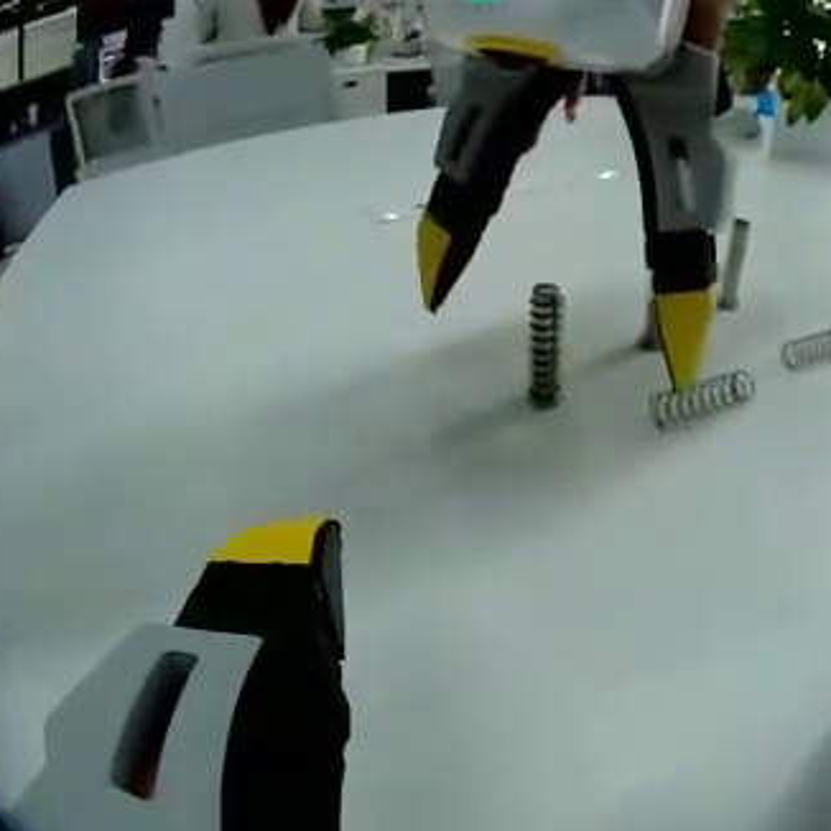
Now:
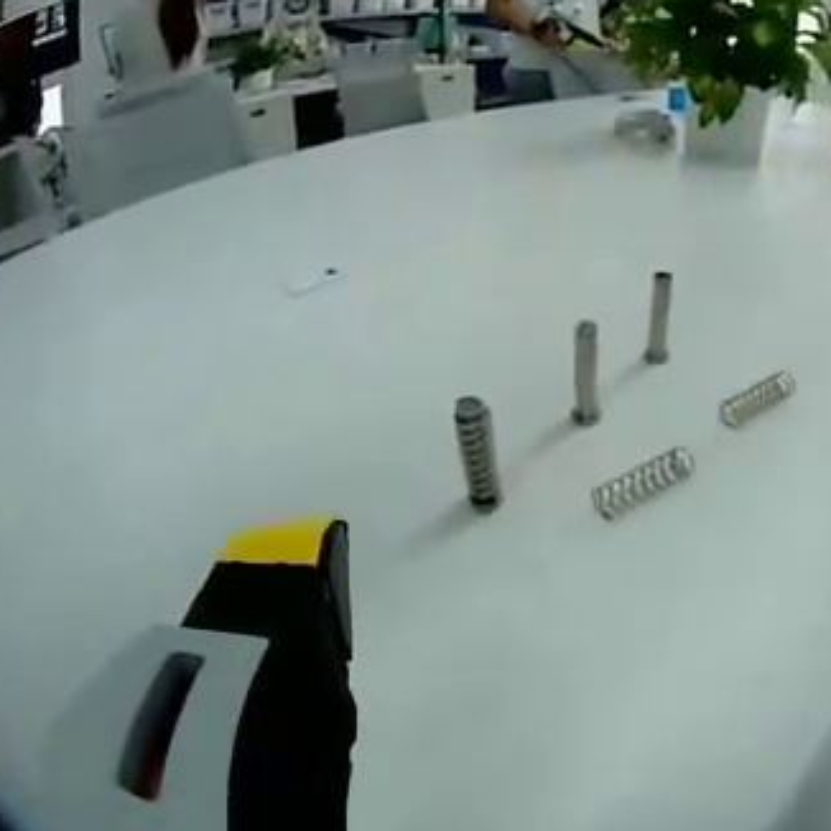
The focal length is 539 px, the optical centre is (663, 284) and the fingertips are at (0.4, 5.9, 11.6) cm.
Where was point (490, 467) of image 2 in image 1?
[555, 362]
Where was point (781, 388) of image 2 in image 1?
out of view
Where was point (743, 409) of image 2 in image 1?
[804, 352]
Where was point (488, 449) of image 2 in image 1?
[557, 343]
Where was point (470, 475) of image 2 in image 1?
[534, 366]
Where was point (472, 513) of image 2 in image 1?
[530, 408]
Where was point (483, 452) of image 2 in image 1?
[552, 343]
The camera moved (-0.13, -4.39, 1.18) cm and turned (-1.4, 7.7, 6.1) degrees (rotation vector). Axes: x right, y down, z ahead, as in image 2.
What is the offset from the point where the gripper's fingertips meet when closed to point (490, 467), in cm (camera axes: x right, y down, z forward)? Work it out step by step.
Same point in image 1: (555, 362)
Lens distortion: too large to triangulate
Estimated depth: about 21.5 cm
Right of the camera: about -7.5 cm
Down from the camera: about 7.9 cm
Offset = (right, down, depth) - fingertips = (-7.5, 7.9, 21.5) - (0.4, 5.9, 11.6) = (-7.9, 2.0, 9.9) cm
Between the fingers? no
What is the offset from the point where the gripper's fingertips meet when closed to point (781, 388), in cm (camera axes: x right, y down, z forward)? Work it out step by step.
Same point in image 1: out of view, so can't triangulate
Estimated depth: about 31.0 cm
Right of the camera: about 7.0 cm
Down from the camera: about 6.2 cm
Offset = (right, down, depth) - fingertips = (7.0, 6.2, 31.0) - (0.4, 5.9, 11.6) = (6.6, 0.3, 19.4) cm
Between the fingers? no
